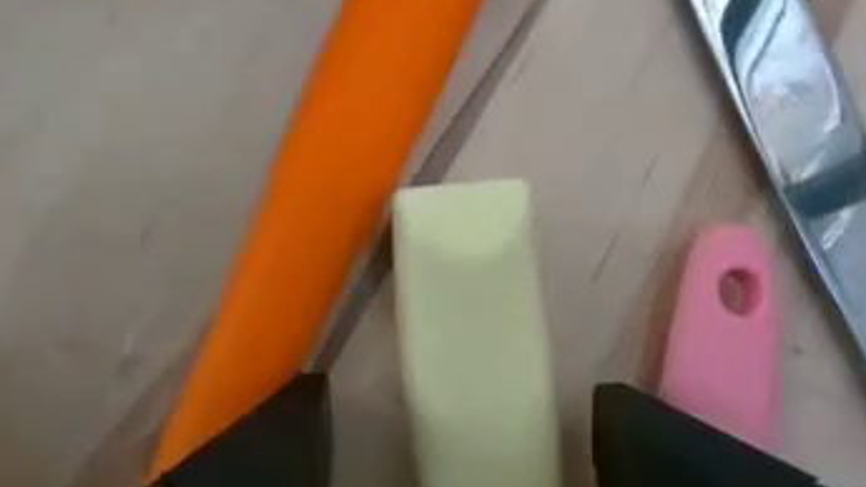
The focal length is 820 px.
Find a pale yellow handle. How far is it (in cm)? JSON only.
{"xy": [473, 365], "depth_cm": 9.7}
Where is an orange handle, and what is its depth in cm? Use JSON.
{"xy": [360, 139], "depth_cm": 10.3}
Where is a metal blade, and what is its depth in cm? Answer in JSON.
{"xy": [784, 89], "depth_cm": 11.7}
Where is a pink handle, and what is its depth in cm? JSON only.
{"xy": [721, 325], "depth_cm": 10.9}
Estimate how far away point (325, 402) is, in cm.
10.2
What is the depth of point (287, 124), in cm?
10.9
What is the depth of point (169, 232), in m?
0.105
